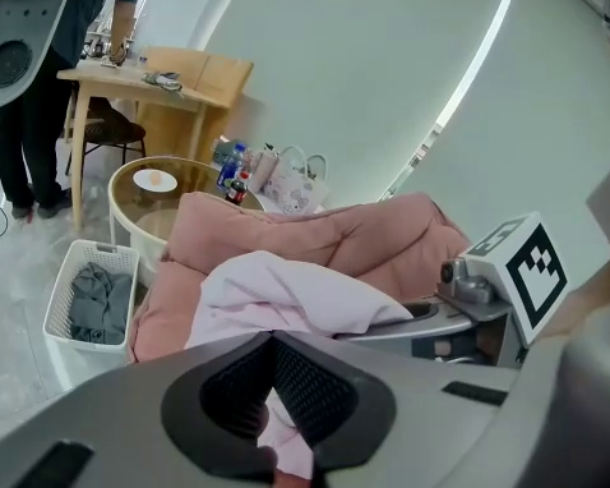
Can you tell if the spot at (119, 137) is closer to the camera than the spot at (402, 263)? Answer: no
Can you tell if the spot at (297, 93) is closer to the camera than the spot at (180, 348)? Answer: no
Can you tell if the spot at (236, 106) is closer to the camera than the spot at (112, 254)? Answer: no
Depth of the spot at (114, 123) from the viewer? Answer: It's 57.5 centimeters away.
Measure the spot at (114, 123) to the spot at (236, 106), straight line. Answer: Roughly 78.4 centimeters in a straight line.
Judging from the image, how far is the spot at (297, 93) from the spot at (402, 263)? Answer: About 103.9 centimeters.
